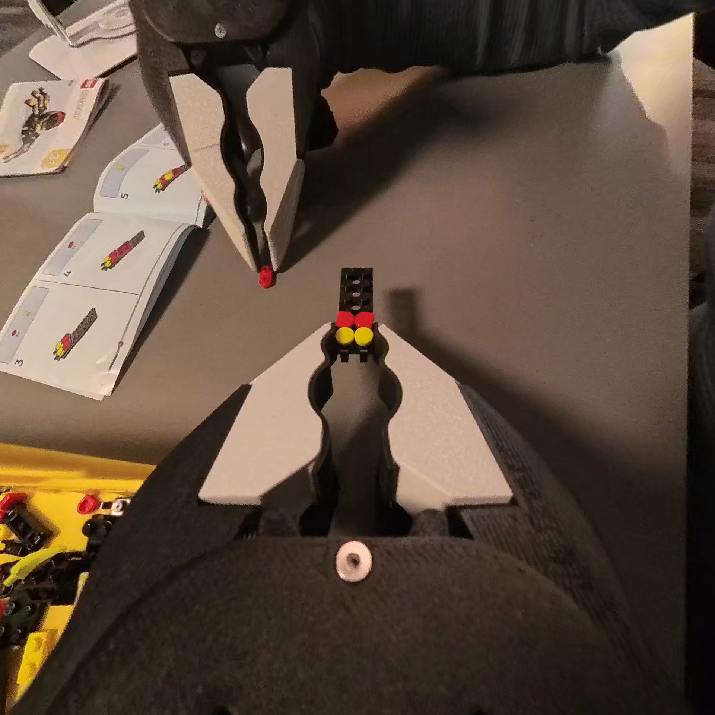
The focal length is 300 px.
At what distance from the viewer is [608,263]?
0.563 feet

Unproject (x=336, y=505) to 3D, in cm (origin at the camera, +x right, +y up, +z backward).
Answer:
(-1.0, -6.9, -13.9)

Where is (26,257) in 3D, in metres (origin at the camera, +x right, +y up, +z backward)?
(-0.256, 0.078, -0.232)

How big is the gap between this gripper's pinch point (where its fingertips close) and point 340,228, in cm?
9.2

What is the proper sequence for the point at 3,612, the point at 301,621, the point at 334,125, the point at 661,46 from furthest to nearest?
1. the point at 661,46
2. the point at 334,125
3. the point at 3,612
4. the point at 301,621

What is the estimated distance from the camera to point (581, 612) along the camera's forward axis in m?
0.05

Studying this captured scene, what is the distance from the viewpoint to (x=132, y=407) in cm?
17.1

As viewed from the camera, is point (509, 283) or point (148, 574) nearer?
point (148, 574)

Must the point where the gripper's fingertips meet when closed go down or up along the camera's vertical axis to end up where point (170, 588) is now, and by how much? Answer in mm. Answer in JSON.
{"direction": "down", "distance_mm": 51}

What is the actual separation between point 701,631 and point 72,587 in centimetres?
26.1

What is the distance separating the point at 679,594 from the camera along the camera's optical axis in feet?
0.37

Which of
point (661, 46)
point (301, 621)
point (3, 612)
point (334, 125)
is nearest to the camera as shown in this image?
point (301, 621)

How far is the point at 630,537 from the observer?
0.12 metres

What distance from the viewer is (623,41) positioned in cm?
24.9

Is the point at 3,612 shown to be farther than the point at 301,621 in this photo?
Yes

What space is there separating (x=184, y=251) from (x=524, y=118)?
0.27 meters

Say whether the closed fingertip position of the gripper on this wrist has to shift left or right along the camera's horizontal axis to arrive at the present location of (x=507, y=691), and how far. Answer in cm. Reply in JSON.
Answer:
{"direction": "right", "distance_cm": 1.9}

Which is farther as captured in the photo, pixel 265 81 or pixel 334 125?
pixel 334 125

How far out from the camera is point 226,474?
68 mm

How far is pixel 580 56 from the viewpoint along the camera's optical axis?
0.24 meters

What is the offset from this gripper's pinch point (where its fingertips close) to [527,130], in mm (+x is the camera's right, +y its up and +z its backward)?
(125, 153, -70)

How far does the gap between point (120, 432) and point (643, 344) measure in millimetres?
280

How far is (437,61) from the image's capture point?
0.24 metres

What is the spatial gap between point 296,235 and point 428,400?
16.7cm

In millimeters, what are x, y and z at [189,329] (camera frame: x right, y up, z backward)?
(-105, 18, -188)

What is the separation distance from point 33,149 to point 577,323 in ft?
1.57

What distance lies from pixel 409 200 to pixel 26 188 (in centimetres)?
34.0
